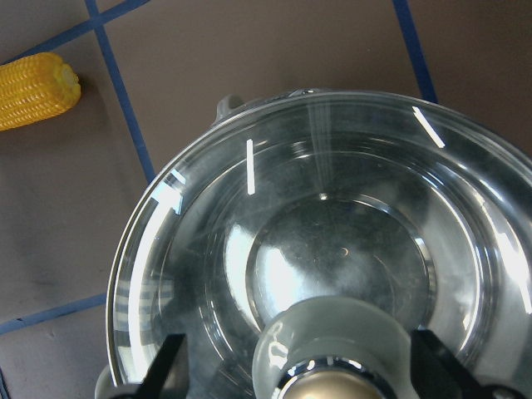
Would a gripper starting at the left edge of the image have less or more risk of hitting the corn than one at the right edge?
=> more
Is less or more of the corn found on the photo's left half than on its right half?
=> more
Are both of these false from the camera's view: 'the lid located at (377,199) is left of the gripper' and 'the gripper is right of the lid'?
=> yes
